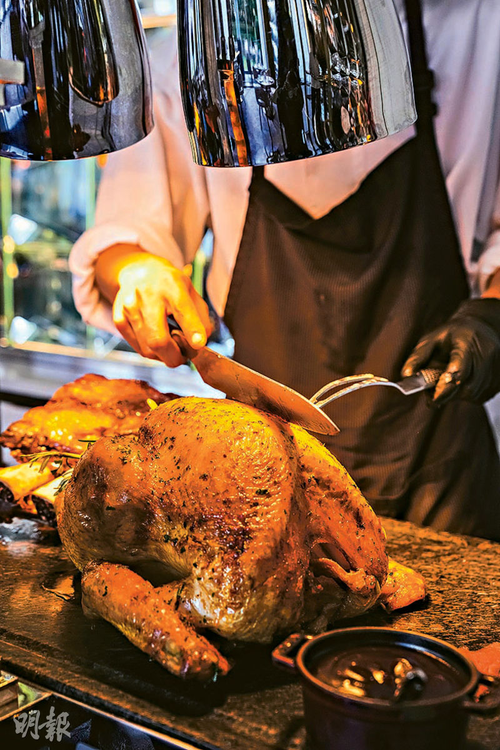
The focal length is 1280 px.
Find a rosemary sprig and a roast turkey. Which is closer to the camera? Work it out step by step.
Rosemary sprig: pixel (55, 457), depth ~ 136.5 cm
Roast turkey: pixel (217, 532), depth ~ 106.9 cm
Compare the depths: 106.9 < 136.5
Answer: roast turkey
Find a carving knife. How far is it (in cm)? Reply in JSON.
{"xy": [254, 388], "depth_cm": 118.9}
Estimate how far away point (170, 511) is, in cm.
110.8
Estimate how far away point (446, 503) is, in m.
1.701
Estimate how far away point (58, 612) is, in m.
1.160
